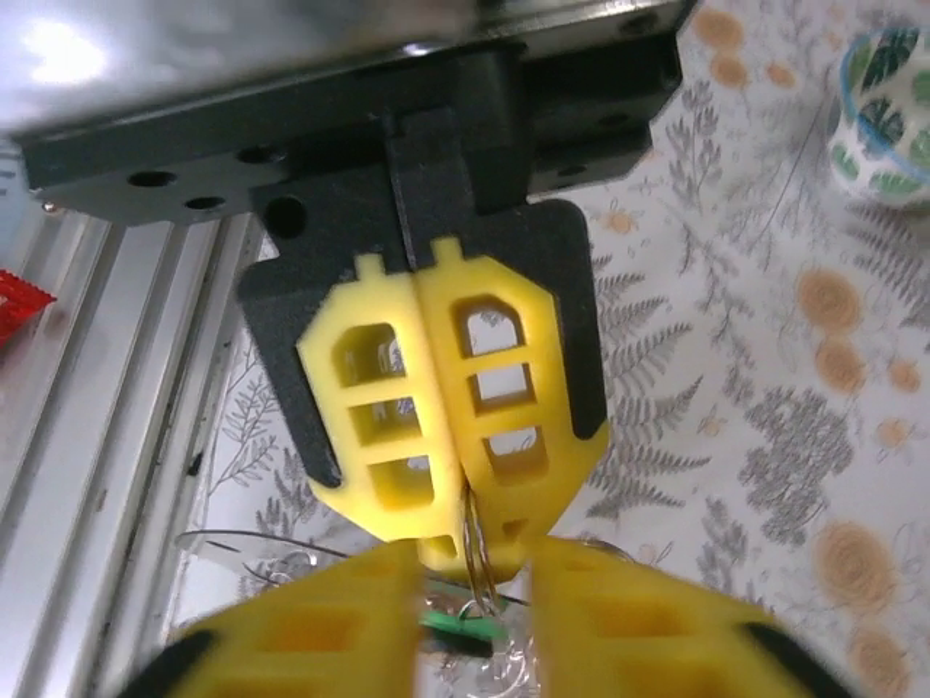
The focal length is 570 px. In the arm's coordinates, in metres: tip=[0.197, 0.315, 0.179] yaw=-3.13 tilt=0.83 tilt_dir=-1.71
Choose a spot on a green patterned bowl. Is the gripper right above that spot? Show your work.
Green patterned bowl: at (879, 141)
Going straight down, the gripper lands at: (471, 565)
Error right in the image ~ 0.244 m
Error up in the image ~ 0.212 m
Image right, in the arm's axes = (cos(yaw), sin(yaw)) = (cos(-3.13), sin(-3.13)) = (-1.000, -0.012)
Image up, in the arm's axes = (-sin(yaw), cos(yaw)) = (0.012, -1.000)
Move = error right * image right + error up * image up = 0.244 * (-1.000, -0.012) + 0.212 * (0.012, -1.000) = (-0.241, -0.215) m
Target = tip + move = (0.197, 0.315) + (-0.241, -0.215) = (-0.044, 0.100) m
Distance to move = sqrt((-0.241)**2 + (-0.215)**2) = 0.323 m
Lined up (within 0.02 m)? 0.323 >= 0.02, so no
